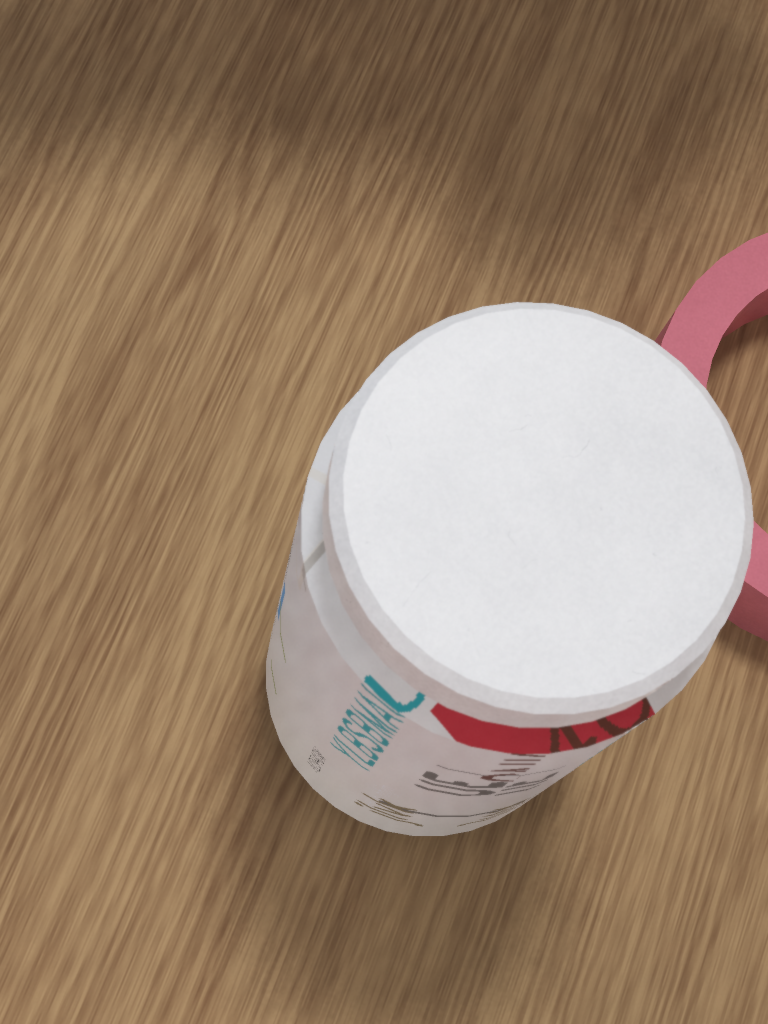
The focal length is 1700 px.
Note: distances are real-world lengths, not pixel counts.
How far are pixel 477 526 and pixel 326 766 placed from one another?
10.0 cm

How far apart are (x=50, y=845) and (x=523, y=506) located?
0.521ft

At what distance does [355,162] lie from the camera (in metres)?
0.415

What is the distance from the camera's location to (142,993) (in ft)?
1.153

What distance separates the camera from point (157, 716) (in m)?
0.369

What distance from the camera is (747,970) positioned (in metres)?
0.367

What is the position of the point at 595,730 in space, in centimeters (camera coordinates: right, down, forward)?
(3.2, 3.3, 25.9)

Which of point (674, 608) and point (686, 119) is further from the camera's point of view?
point (686, 119)

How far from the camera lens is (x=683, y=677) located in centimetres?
26.4

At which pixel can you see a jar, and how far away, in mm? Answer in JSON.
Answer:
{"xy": [502, 565], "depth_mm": 246}

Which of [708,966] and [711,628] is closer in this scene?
[711,628]

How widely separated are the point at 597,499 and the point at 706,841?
150 mm

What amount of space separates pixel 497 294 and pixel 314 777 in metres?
0.129

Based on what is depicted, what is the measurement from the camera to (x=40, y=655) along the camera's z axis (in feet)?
1.213

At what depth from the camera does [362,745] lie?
294 millimetres

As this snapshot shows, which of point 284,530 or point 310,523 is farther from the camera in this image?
point 284,530

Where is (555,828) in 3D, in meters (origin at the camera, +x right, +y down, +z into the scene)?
(0.038, 0.069, 0.372)

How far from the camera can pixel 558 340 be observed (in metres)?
0.258
